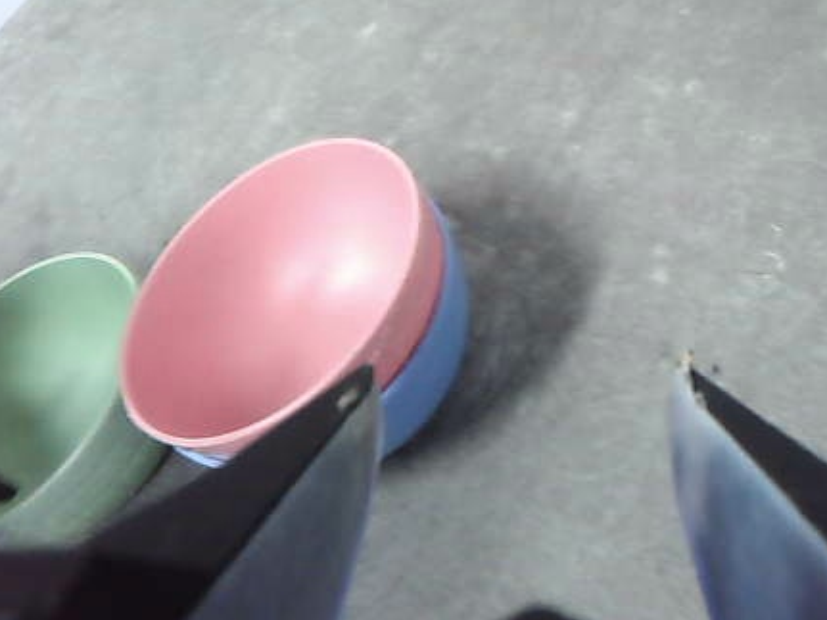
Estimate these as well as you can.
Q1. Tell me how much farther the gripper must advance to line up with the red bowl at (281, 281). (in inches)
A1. 11.1 in

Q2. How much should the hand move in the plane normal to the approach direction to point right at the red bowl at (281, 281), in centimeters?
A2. Left 12.3 cm, down 11.4 cm

